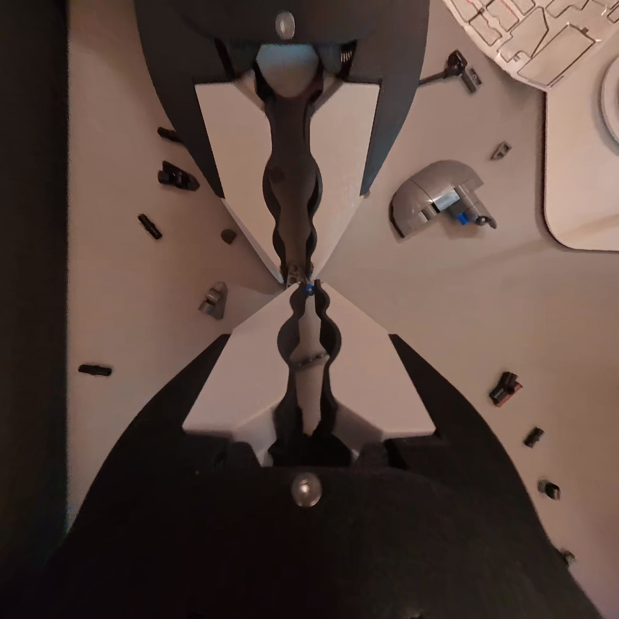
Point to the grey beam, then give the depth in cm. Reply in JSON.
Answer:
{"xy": [294, 272], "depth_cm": 17.0}

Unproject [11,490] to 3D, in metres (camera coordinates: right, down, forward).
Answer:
(-0.158, 0.096, 0.138)

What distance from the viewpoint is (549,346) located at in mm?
201

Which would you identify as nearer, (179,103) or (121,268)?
(179,103)

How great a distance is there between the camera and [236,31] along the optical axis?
79 mm

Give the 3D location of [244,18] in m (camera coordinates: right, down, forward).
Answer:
(-0.019, -0.087, 0.077)

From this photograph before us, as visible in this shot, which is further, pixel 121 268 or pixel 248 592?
pixel 121 268

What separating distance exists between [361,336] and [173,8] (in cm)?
11.7

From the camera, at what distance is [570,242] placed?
0.652 feet

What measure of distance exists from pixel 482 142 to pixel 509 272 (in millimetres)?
98

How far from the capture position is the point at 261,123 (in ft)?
0.326

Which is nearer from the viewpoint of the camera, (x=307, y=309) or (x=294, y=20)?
(x=294, y=20)

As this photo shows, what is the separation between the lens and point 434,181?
6.78 inches

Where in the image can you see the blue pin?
[309,290]

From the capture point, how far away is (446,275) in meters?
0.190

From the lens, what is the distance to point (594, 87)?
0.653 ft

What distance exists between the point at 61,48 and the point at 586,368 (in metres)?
0.419

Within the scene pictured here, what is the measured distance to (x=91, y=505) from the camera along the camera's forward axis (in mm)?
50

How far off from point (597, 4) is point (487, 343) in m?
0.265
